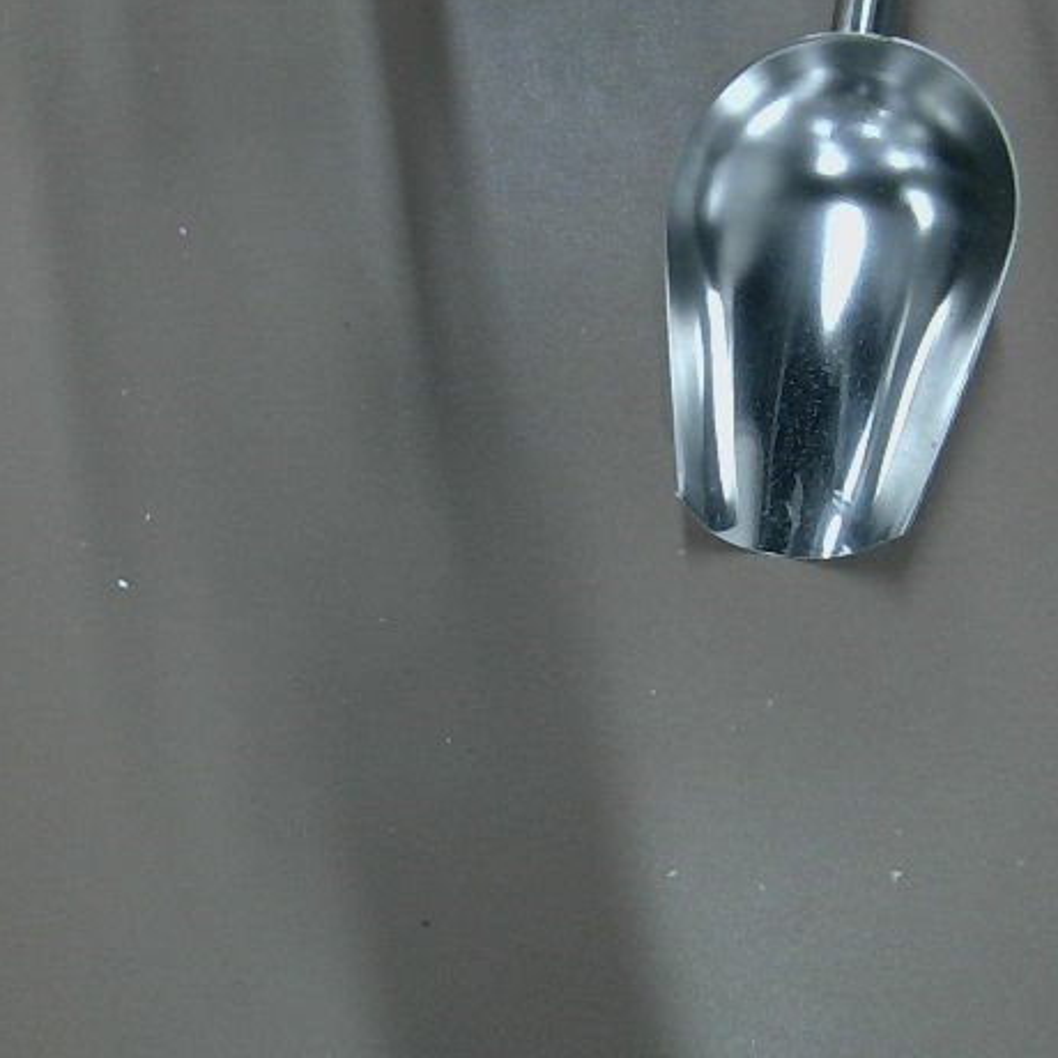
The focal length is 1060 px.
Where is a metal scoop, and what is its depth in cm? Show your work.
Position in the image: (845, 182)
Opposite edges: (668, 256), (1008, 256)
Apparent span = 1008 - 668 = 340 px
True span: about 9.5 cm
Distance from the camera = focal length * true span / apparent span = 1060 * 9.5 / 340 = 29.6 cm
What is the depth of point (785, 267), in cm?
31.2
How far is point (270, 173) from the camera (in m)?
0.35
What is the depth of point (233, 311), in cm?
35.3
